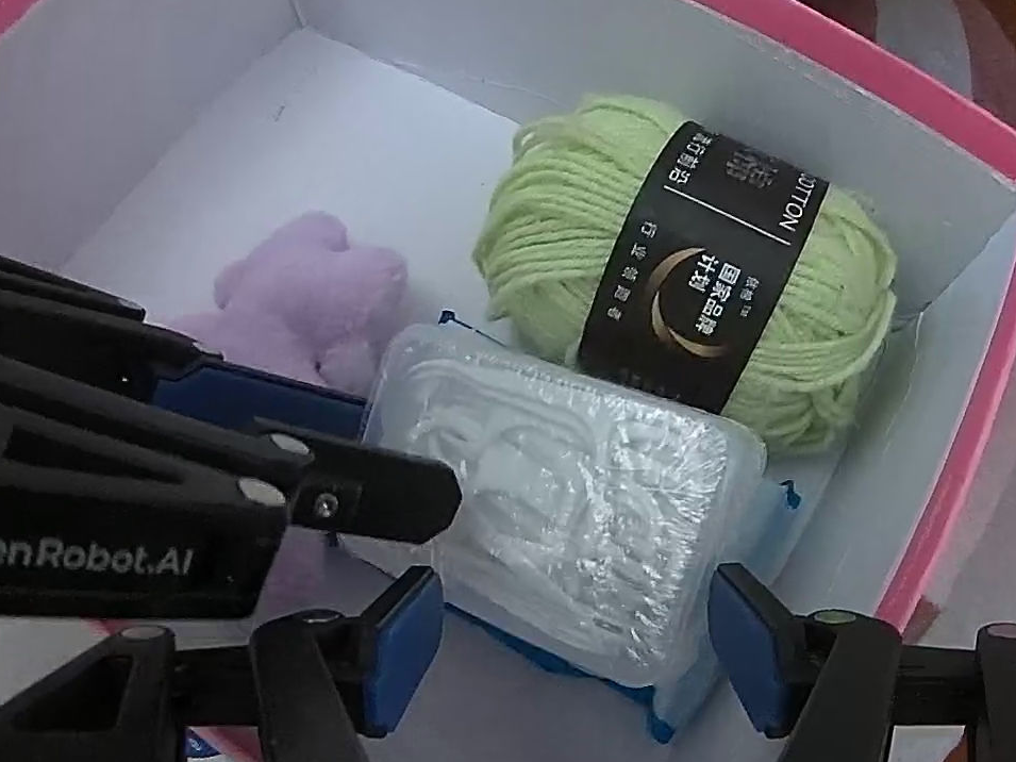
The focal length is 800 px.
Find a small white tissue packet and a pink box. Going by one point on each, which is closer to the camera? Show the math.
Small white tissue packet: pixel (606, 499), depth ≈ 14.6 cm
Pink box: pixel (294, 23), depth ≈ 29.8 cm
Depths: 14.6 < 29.8
Closer to the camera: small white tissue packet
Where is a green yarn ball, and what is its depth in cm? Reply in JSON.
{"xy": [565, 196], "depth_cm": 19.5}
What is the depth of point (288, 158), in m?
0.28
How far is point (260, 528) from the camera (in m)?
0.10
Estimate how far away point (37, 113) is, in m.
0.21
